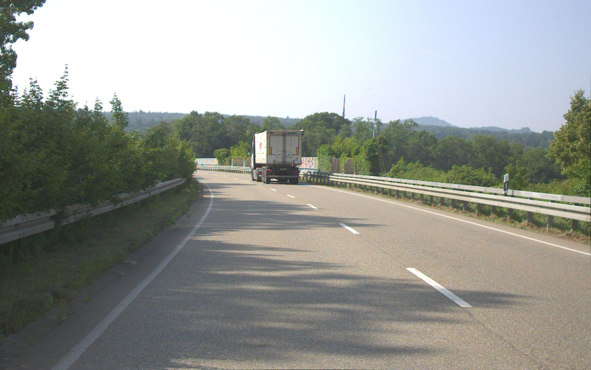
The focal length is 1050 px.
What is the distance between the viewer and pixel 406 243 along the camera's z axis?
20574 millimetres

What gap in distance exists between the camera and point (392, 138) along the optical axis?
78.3m

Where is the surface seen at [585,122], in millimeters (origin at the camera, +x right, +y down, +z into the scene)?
(16259, -3228, 58791)

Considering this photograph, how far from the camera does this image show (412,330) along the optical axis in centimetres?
980

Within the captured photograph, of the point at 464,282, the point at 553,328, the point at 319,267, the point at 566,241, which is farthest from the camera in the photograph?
the point at 566,241

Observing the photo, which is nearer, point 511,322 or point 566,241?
point 511,322

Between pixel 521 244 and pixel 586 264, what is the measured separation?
13.4 feet

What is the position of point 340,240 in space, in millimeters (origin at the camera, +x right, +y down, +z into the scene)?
(950, 1178, 21295)

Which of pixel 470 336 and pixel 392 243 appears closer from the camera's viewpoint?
pixel 470 336

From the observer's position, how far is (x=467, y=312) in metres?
11.0

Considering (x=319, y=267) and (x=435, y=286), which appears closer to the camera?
(x=435, y=286)

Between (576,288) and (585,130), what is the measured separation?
156 ft

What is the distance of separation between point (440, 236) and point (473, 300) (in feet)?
36.3

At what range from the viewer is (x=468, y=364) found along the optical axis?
323 inches

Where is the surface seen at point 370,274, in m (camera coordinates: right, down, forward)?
(1.08, 1.29, 14.70)

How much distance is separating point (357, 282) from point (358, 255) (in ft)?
13.8

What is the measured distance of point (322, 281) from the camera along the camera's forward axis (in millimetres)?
13711

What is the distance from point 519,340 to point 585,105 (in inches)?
2118

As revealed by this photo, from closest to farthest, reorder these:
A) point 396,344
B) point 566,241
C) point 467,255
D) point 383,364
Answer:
point 383,364
point 396,344
point 467,255
point 566,241

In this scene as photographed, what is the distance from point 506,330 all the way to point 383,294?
2.80 m

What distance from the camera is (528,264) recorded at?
16.6 meters

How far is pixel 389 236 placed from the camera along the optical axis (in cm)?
2286

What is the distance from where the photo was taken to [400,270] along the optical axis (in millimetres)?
15284
